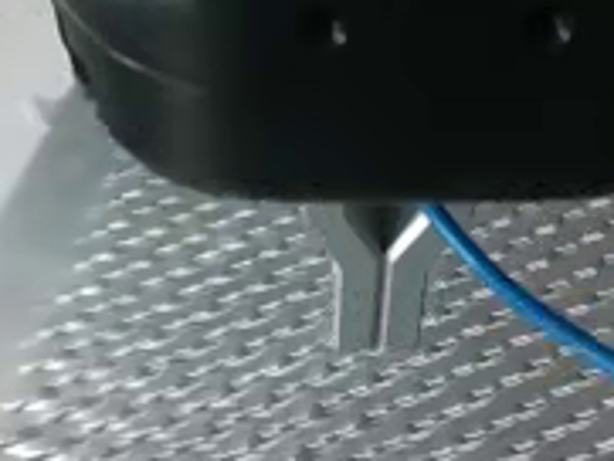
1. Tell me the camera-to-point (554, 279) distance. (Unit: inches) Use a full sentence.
Seen from the camera, point (554, 279) lies at a depth of 18 in.
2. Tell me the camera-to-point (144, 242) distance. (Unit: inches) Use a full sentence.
Seen from the camera, point (144, 242) lies at a depth of 19 in.
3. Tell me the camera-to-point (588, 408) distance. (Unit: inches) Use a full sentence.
Seen from the camera, point (588, 408) lies at a depth of 16 in.
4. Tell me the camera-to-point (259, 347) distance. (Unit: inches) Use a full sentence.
Seen from the camera, point (259, 347) lies at a depth of 18 in.
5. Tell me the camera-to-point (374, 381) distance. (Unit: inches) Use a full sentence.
Seen from the camera, point (374, 381) lies at a depth of 17 in.
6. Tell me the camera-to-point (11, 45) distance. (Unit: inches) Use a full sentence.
Seen from the camera, point (11, 45) lies at a depth of 24 in.
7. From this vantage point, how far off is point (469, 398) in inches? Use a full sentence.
Point (469, 398) appears at a camera distance of 16 in.
